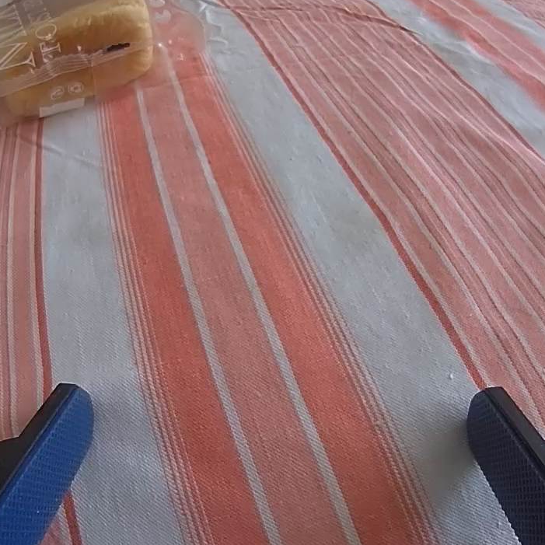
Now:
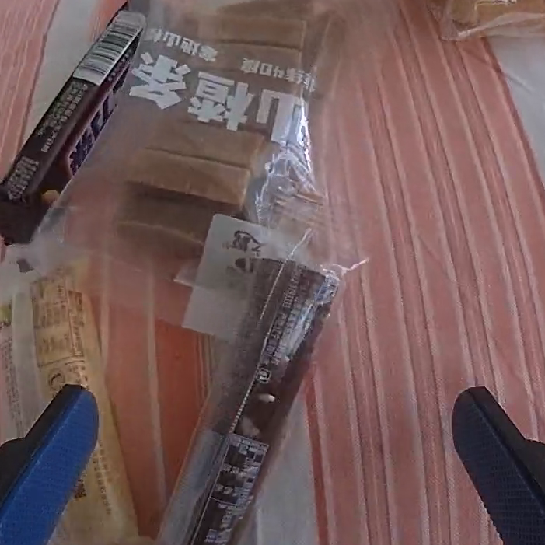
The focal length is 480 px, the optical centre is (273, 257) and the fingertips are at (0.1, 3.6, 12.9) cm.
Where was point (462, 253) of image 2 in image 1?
out of view
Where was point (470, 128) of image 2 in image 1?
out of view
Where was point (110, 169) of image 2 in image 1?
out of view
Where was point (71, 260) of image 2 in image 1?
out of view
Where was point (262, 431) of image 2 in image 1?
out of view
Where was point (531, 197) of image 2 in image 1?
[27, 240]
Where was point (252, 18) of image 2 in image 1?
out of view
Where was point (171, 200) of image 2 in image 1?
out of view
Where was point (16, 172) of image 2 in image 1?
out of view
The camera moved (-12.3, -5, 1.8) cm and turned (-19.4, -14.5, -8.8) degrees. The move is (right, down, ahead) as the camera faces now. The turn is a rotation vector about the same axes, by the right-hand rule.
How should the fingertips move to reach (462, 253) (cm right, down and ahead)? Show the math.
Match in image 1: out of view, so can't triangulate
Depth ≈ 13.5 cm
Right of the camera ≈ 5.6 cm
Down from the camera ≈ -0.1 cm
Offset = (right, down, depth) − fingertips = (5.6, -0.1, 13.5) − (0.1, 3.6, 12.9) = (5.5, -3.7, 0.6) cm
Would closing now pinch that exact spot? no
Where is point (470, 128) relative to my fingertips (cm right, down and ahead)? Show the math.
Match in image 1: out of view, so can't triangulate
Depth ≈ 14.7 cm
Right of the camera ≈ 6.6 cm
Down from the camera ≈ -4.3 cm
Offset = (right, down, depth) − fingertips = (6.6, -4.3, 14.7) − (0.1, 3.6, 12.9) = (6.5, -7.9, 1.8) cm
Would closing now pinch that exact spot? no
